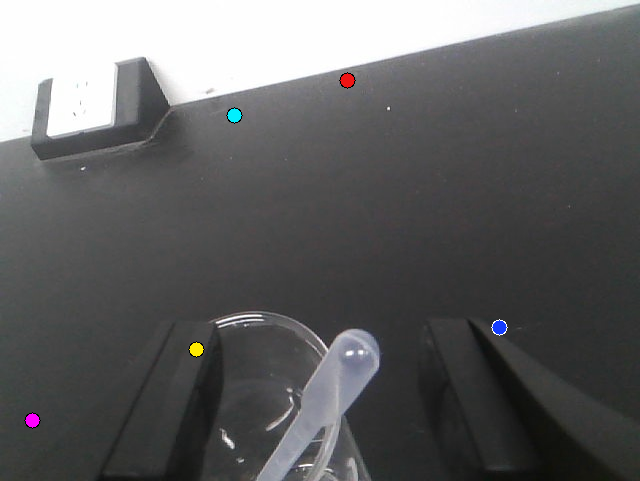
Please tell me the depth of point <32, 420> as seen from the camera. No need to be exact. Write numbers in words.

Three hundred two millimetres

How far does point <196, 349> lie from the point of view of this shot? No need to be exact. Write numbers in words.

Ninety-nine millimetres

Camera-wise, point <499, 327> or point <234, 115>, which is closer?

Point <499, 327>

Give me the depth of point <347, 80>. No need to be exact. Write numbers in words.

Five hundred seventy millimetres

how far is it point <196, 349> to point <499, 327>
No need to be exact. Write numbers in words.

Two hundred ten millimetres

